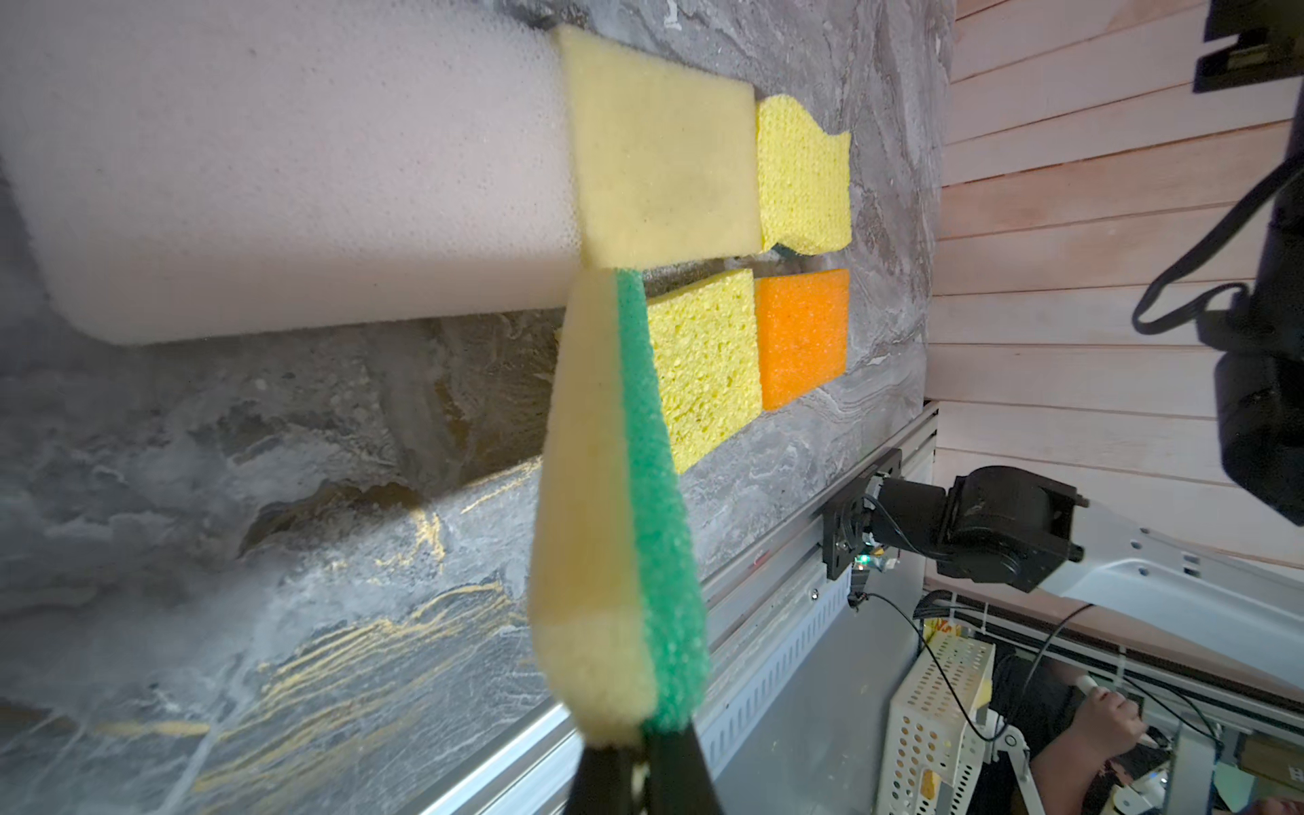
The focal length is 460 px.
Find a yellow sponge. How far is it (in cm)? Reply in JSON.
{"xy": [703, 318], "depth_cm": 21.2}
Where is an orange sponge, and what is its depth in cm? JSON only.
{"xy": [799, 301], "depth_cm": 26.9}
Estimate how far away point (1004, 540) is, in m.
0.349
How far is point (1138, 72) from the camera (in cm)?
48.5
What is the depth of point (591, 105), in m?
0.148
